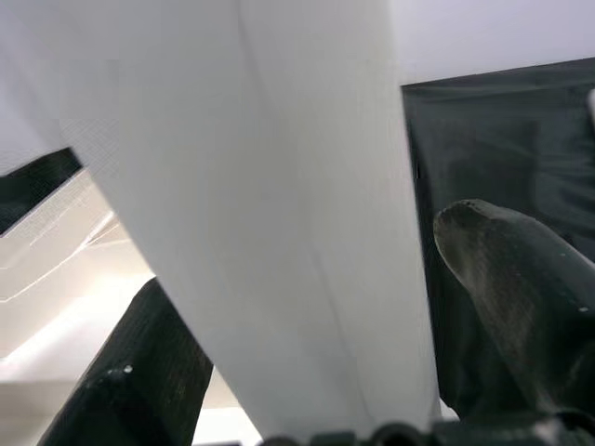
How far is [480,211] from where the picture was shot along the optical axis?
0.085 meters

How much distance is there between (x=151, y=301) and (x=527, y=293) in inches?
2.67

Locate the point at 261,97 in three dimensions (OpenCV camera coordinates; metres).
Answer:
(-0.007, -0.024, 0.074)

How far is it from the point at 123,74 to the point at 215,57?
0.056 ft

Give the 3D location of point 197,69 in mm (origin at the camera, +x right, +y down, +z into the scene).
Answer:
(-19, -28, 71)

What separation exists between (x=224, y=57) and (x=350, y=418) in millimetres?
72

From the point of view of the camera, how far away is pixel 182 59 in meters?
0.070

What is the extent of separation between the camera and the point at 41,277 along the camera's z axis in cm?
28.3

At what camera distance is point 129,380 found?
6.0 cm

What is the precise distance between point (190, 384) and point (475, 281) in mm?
61

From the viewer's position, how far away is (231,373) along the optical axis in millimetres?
71

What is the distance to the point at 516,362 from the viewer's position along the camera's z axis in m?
0.069

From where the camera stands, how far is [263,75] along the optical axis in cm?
7.4

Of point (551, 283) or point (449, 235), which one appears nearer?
point (551, 283)

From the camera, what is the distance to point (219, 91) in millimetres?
72

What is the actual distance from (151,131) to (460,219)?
70 millimetres

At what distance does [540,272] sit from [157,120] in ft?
0.243

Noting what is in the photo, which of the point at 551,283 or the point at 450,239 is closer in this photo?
the point at 551,283

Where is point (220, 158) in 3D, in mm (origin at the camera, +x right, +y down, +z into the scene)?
(-15, -12, 73)

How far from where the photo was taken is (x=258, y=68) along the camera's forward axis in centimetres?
7.4
